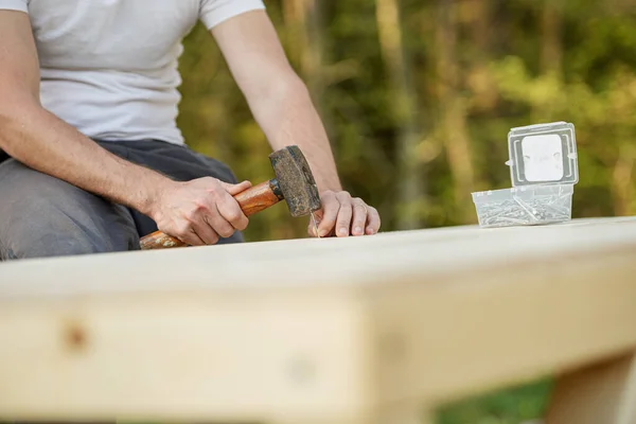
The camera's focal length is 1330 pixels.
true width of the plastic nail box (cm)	10
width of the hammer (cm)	8
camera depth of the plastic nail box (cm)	179
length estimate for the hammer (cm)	24
